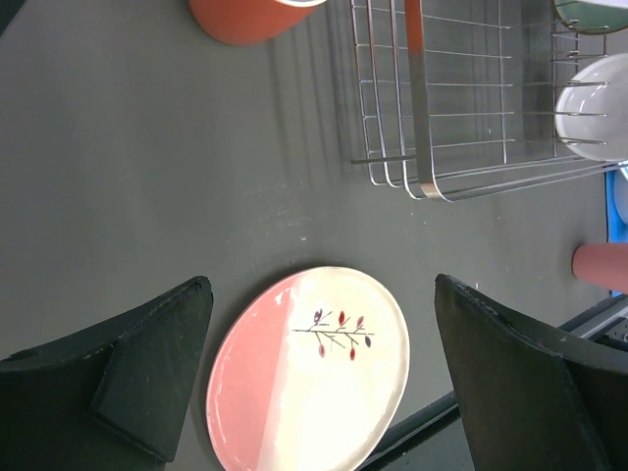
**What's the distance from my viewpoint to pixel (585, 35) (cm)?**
54 centimeters

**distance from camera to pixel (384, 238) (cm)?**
38 centimeters

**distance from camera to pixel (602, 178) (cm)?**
61 centimeters

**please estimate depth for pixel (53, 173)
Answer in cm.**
24 centimeters

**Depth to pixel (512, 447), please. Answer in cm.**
9 centimeters

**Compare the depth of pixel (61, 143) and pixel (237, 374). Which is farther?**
Pixel (237, 374)

